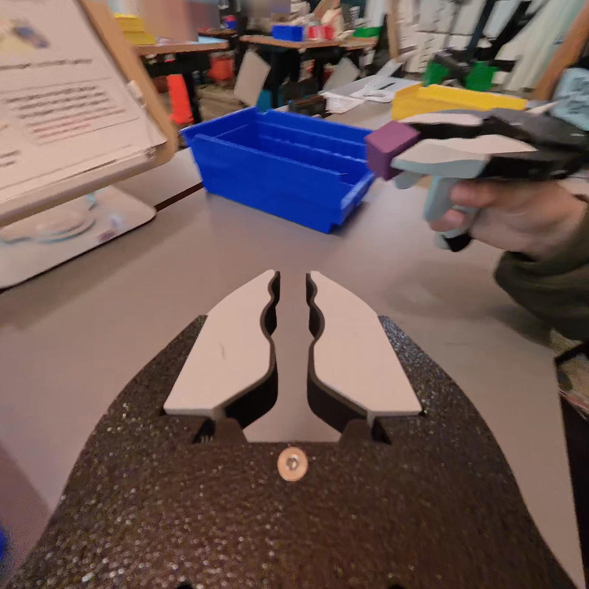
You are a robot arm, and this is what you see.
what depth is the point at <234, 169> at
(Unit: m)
0.400 m or so.
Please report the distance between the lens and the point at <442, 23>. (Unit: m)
The point at <442, 23> sits about 3.817 m away.
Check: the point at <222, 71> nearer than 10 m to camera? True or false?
true
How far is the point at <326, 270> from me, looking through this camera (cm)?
34.7 cm.
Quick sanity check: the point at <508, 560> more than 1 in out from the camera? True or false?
true
